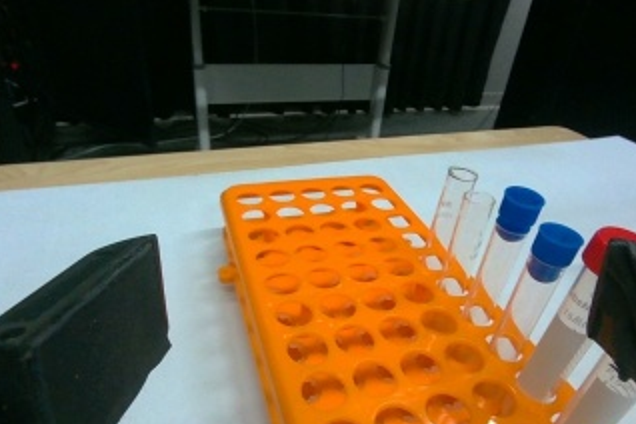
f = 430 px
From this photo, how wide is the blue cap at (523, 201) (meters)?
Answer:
about 0.015 m
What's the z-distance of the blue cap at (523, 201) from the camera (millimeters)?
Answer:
about 177 mm
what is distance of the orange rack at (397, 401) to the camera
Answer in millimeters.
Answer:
about 174 mm
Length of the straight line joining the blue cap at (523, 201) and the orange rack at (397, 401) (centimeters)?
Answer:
about 9.6 cm
